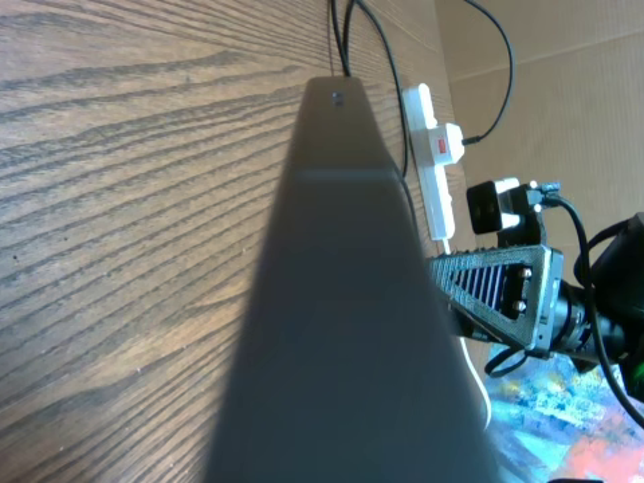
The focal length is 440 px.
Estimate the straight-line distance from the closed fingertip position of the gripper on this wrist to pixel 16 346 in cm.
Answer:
10.1

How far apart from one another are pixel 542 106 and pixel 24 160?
0.900 meters

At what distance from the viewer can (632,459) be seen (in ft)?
3.181

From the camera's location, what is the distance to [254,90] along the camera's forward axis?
260mm

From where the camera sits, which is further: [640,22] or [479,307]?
[640,22]

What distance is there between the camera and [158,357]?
0.579 feet

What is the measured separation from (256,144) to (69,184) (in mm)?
120

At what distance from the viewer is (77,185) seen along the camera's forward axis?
6.13 inches

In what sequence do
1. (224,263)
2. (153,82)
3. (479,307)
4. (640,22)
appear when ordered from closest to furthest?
(153,82) → (224,263) → (479,307) → (640,22)

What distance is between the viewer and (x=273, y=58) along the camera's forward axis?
11.18 inches

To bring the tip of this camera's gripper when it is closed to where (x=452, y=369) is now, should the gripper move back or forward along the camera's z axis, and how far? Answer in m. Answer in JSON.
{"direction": "back", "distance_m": 0.051}

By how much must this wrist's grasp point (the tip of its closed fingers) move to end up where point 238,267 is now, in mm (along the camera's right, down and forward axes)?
(-46, -20, 132)

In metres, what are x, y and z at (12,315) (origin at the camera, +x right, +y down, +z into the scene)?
(-0.092, 0.022, 0.132)

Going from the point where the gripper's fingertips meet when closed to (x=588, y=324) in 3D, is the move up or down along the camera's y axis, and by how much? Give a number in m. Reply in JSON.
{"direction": "down", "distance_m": 0.028}

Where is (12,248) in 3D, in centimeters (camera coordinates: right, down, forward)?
(-9.4, 0.2, 13.5)

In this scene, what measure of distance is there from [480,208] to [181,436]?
0.325 metres

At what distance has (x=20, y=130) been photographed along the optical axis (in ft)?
0.464

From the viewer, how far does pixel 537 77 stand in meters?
0.820

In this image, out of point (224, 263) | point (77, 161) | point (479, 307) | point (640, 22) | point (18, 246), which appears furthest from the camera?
point (640, 22)

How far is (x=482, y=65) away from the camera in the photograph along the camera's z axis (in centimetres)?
85.9

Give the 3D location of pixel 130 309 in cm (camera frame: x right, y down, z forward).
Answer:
(-7.3, 2.6, 16.8)

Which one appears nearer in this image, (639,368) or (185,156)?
(185,156)

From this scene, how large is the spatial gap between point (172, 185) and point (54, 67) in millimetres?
61

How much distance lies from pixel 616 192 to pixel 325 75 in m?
0.738

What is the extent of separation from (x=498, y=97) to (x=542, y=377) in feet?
2.178

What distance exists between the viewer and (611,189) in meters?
0.823

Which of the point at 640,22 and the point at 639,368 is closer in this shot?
the point at 639,368
